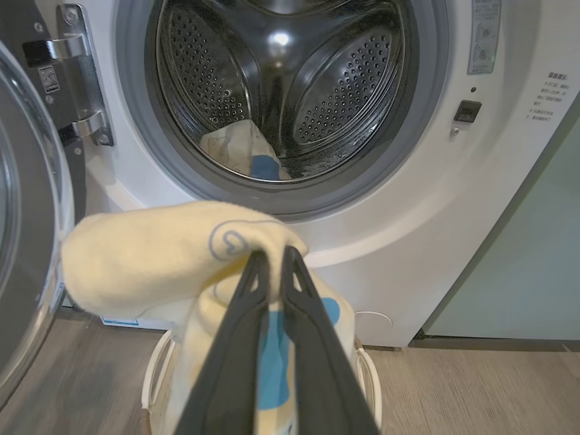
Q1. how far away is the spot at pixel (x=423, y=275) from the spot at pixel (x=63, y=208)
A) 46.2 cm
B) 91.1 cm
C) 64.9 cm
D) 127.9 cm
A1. A) 46.2 cm

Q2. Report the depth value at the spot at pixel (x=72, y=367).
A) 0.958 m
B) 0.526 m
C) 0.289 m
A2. B) 0.526 m

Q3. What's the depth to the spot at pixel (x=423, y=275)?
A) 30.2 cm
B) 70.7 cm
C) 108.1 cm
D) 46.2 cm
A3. D) 46.2 cm

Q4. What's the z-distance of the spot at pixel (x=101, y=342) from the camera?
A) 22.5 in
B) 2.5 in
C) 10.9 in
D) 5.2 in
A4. A) 22.5 in

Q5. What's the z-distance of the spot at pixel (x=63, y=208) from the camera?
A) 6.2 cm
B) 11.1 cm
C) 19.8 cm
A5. C) 19.8 cm

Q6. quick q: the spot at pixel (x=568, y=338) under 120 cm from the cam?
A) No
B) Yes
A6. B) Yes

